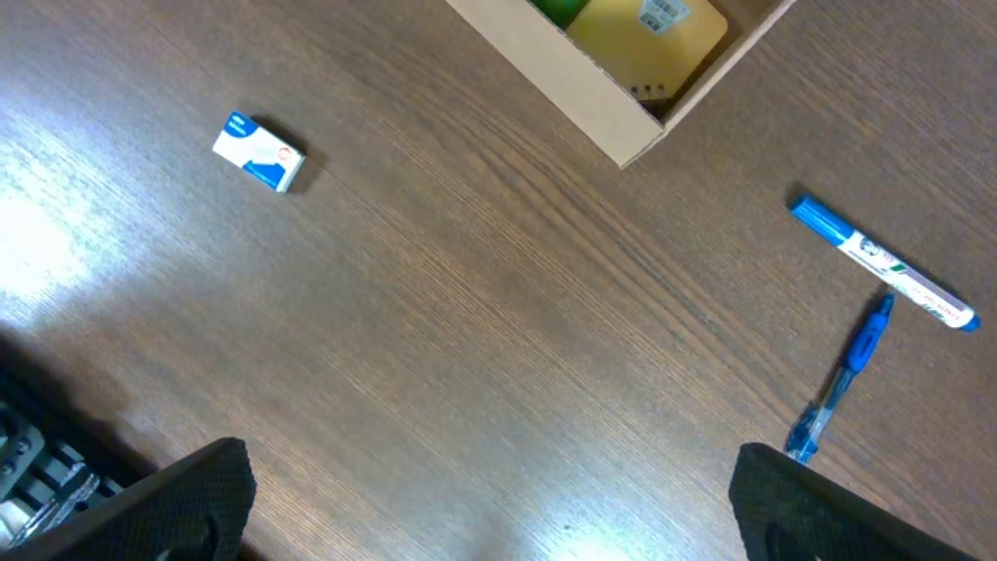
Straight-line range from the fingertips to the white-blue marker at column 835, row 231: 0.321 metres.
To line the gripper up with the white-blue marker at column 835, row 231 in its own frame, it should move 0.217 metres to the right and 0.034 metres down.
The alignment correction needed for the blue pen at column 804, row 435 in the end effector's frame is 0.208 metres to the right and 0.164 metres down.
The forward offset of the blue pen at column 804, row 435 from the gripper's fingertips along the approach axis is 0.193 metres.
